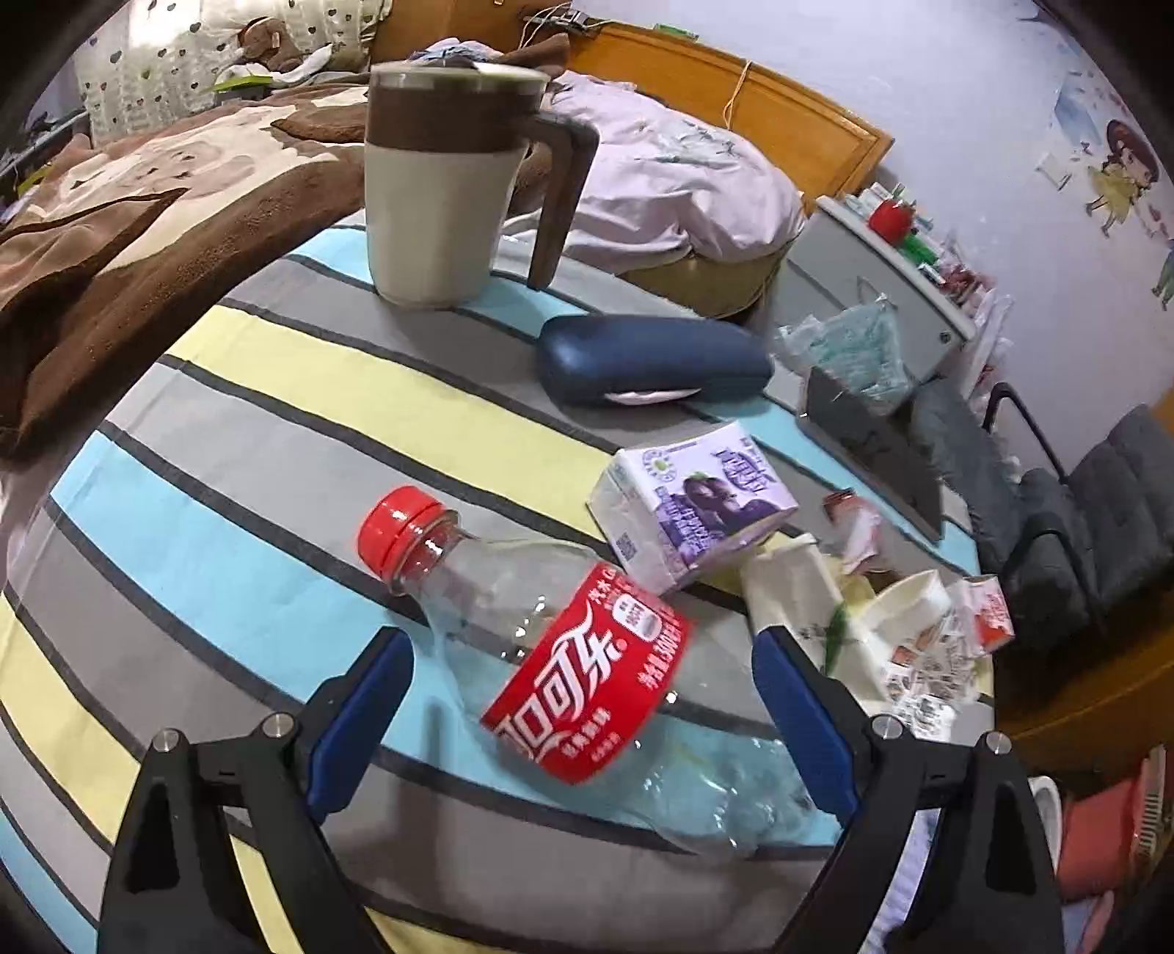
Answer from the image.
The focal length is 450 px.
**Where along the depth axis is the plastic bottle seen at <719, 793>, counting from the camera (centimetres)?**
~13.6 centimeters.

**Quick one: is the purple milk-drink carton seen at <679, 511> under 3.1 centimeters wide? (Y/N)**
N.

